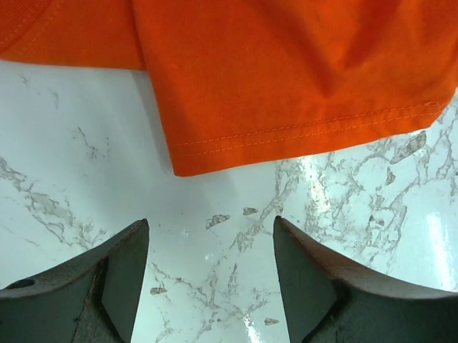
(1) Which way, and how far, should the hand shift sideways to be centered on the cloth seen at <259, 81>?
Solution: 2.6 cm to the right to line up with the cloth seen at <259, 81>.
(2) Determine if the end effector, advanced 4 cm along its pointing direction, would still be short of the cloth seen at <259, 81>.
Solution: yes
